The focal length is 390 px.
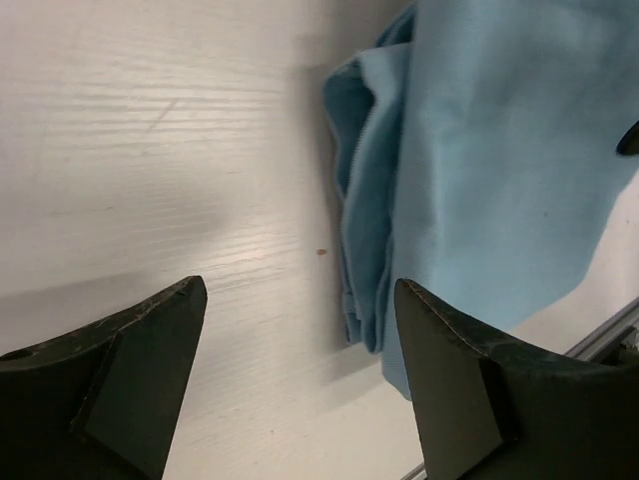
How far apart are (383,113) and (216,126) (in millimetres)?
78

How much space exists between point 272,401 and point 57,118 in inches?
6.72

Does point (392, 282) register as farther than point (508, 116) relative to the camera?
No

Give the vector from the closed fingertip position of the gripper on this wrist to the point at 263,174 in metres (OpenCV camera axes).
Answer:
(-0.018, -0.050, 0.040)

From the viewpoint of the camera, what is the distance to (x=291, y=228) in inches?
8.08

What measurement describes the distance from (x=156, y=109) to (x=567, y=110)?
0.29 m

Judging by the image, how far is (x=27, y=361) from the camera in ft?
0.23

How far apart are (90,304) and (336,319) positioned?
135mm

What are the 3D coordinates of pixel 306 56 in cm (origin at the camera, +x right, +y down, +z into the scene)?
(-0.3, -9.1, 19.1)

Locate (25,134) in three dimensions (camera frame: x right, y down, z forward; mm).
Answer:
(-98, -37, 132)

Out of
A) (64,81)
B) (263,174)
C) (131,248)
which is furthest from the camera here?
(263,174)

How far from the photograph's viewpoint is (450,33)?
17.5cm

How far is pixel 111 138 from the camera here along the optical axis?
0.485 ft

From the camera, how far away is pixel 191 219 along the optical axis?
17.3 cm

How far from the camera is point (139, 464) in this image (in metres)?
0.10

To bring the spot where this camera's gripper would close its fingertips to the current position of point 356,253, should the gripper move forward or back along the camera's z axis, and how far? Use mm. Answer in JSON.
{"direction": "forward", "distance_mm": 69}

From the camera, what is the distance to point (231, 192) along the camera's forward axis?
0.18 metres

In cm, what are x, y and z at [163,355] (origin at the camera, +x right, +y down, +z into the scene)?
(-4.2, 3.2, 11.1)

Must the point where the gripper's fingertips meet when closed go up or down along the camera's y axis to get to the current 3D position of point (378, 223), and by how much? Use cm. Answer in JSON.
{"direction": "up", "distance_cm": 2.8}

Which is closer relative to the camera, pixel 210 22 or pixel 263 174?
pixel 210 22

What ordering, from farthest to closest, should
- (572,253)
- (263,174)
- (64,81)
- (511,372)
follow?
(572,253) → (263,174) → (64,81) → (511,372)

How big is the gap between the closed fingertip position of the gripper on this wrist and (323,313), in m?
0.09

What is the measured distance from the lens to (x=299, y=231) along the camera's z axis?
20.9 cm

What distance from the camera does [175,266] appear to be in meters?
0.17

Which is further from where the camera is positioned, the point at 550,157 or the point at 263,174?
the point at 550,157

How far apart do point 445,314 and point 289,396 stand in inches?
5.87

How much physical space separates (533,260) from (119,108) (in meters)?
0.32
